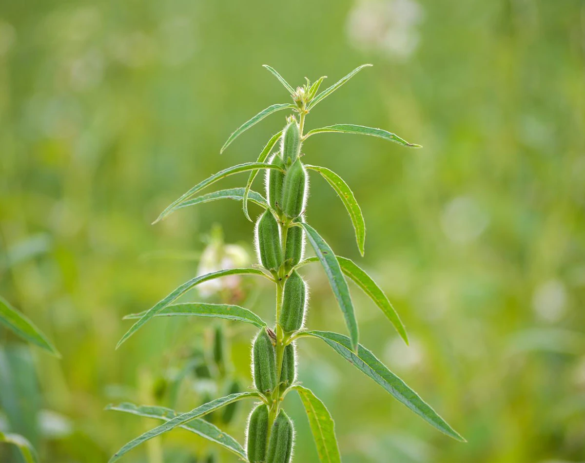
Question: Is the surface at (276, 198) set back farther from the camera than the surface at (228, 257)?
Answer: No.

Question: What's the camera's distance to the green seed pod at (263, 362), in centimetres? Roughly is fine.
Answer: I'd estimate 37 centimetres.

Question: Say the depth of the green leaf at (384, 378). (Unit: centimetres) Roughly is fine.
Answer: It's about 37 centimetres away.

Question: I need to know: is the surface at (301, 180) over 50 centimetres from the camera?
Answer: No.

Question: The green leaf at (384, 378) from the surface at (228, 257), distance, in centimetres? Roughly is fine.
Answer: Somewhere around 20 centimetres.

